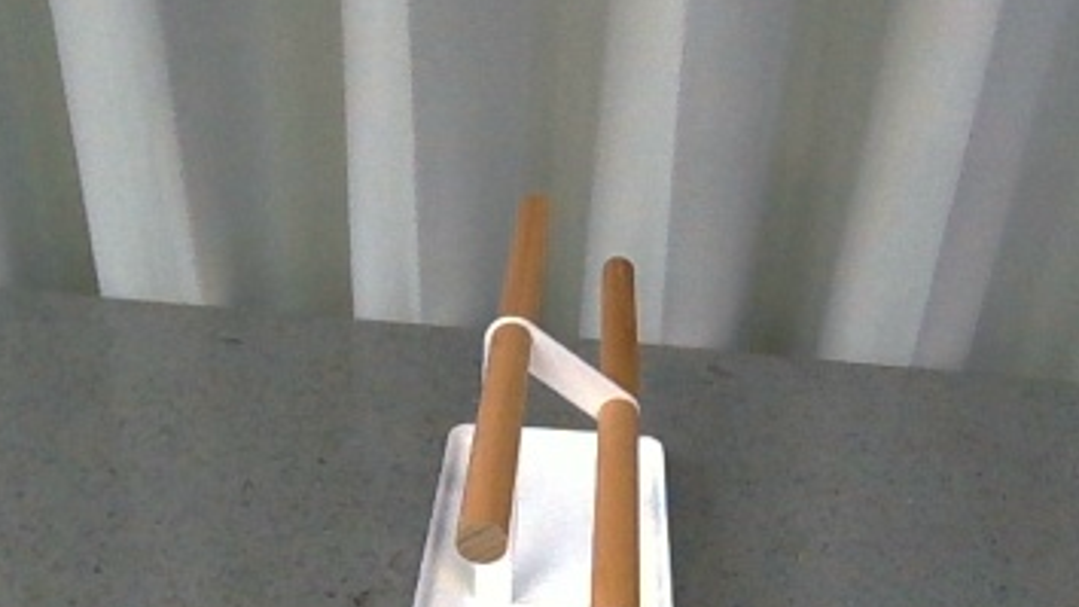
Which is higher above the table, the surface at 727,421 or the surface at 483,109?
the surface at 483,109
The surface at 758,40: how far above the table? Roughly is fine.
0.18 meters
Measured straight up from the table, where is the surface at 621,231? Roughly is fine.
0.07 meters
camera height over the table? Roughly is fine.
0.34 meters
